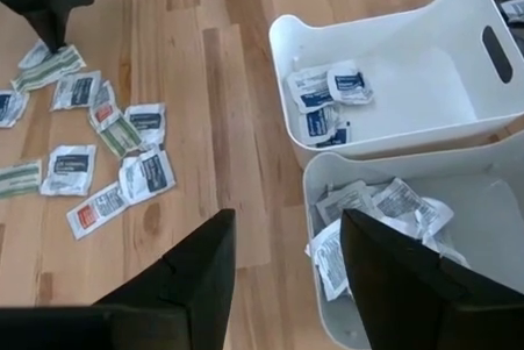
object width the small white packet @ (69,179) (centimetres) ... 4.9
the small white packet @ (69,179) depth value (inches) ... 15.2
